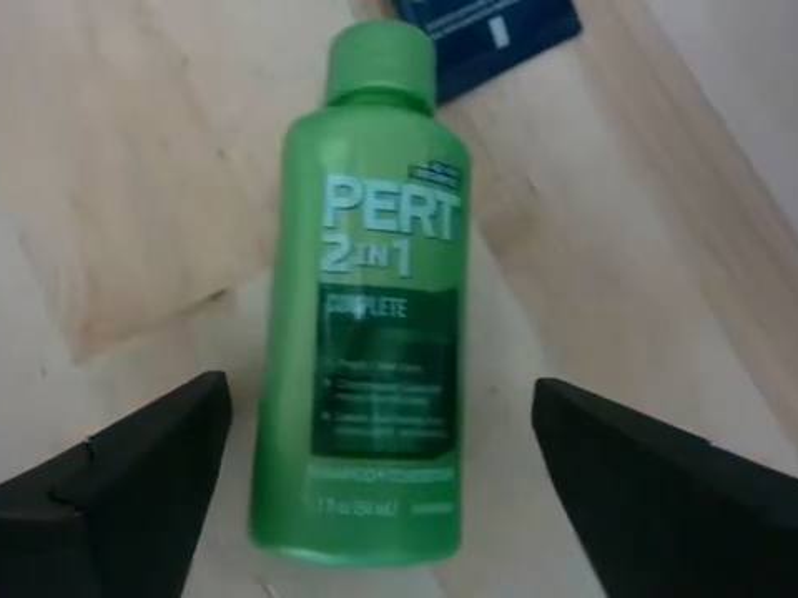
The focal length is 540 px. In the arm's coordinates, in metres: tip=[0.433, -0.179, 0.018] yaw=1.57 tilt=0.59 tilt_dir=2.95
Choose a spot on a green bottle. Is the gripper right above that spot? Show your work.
Green bottle: pixel (368, 284)
Where the gripper would land: (381, 398)
Error right in the image ≈ -0.008 m
Error up in the image ≈ 0.015 m
Image right, in the arm's axes = (cos(yaw), sin(yaw)) = (cos(1.57), sin(1.57)) = (0.001, 1.000)
Image up, in the arm's axes = (-sin(yaw), cos(yaw)) = (-1.000, 0.001)
Move = error right * image right + error up * image up = -0.008 * (0.001, 1.000) + 0.015 * (-1.000, 0.001) = (-0.015, -0.008) m
Target = tip + move = (0.433, -0.179) + (-0.015, -0.008) = (0.418, -0.187) m
Distance to move = sqrt((-0.015)^2 + (-0.008)^2) = 0.017 m
Lined up (within 0.02 m)? 0.017 < 0.02, so yes
